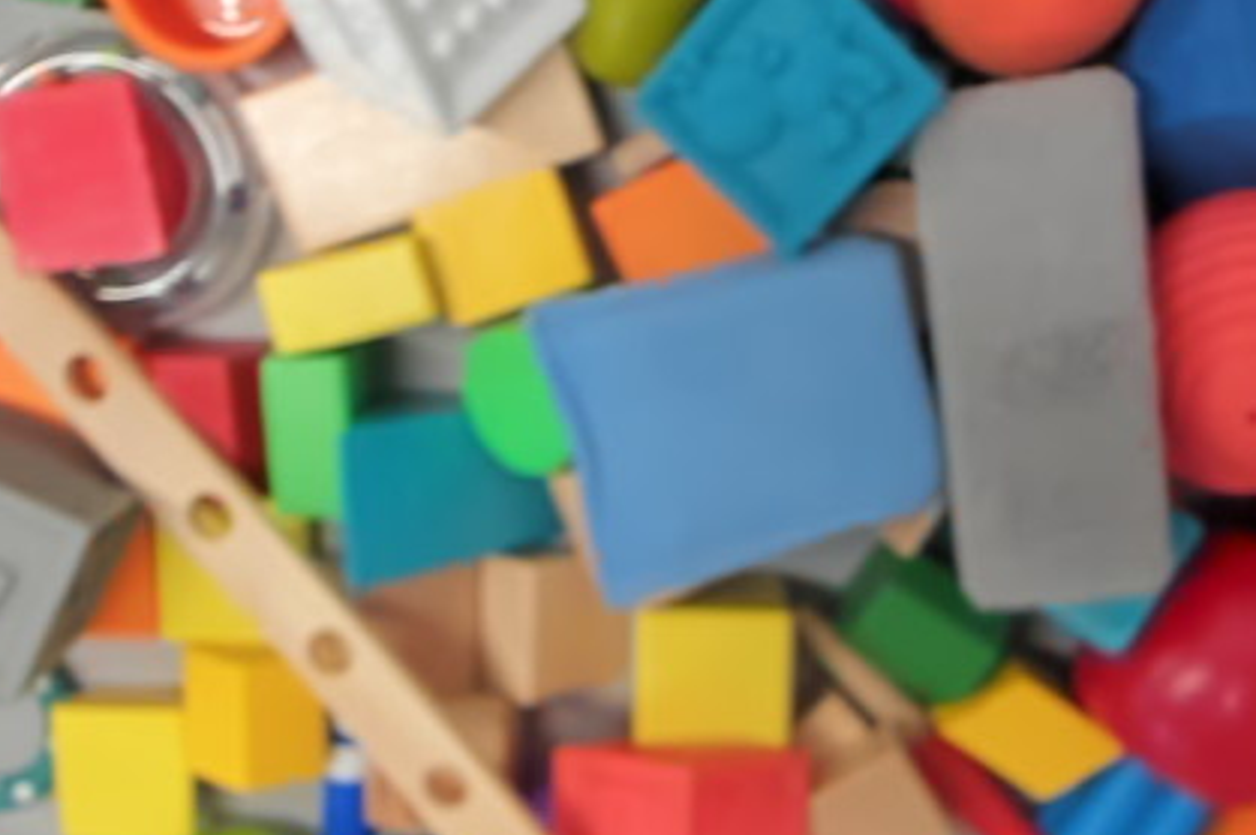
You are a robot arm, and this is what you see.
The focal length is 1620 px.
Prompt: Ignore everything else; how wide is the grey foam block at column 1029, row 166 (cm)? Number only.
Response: 5.0

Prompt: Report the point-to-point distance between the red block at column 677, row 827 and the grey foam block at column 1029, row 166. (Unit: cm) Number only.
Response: 18.2

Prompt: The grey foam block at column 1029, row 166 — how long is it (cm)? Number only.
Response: 12.1

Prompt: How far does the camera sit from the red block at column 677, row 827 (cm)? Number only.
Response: 41.1

